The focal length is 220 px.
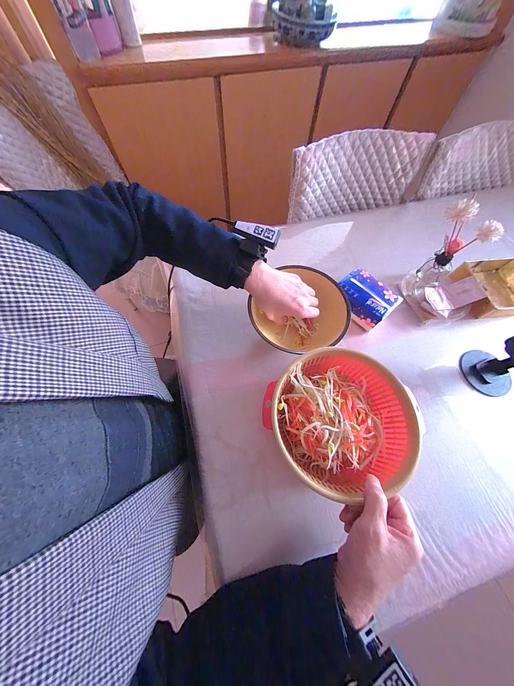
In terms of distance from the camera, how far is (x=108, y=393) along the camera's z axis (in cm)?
22.7

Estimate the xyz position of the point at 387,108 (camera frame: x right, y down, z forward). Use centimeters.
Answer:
(63.0, -112.9, 106.6)

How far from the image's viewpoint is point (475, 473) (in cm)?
37.0

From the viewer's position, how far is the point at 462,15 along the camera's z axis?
0.941 metres

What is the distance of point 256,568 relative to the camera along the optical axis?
30.4 cm

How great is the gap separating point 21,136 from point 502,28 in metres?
1.921

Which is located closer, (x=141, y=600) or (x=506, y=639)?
(x=141, y=600)

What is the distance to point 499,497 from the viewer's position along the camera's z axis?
0.356 metres

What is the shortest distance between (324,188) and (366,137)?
0.147 metres

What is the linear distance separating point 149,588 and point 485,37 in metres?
2.093

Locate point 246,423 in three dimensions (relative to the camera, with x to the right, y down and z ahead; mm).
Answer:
(-19, 142, 392)

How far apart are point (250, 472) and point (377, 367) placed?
0.269 m

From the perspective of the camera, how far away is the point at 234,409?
15.78 inches

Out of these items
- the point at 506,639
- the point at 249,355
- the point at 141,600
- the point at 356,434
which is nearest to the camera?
the point at 141,600

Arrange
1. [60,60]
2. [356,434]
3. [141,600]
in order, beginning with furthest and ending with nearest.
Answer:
[60,60]
[356,434]
[141,600]

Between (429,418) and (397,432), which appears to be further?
(429,418)

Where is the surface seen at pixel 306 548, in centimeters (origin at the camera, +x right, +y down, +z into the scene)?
(7.2, 29.6, 31.9)

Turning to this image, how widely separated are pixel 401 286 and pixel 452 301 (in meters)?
0.107

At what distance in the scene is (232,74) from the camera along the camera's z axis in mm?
839

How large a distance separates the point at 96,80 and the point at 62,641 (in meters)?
1.285

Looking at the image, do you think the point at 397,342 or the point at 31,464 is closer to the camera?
the point at 31,464

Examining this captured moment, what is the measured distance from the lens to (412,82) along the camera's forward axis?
1.137 metres

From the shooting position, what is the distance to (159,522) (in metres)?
0.273
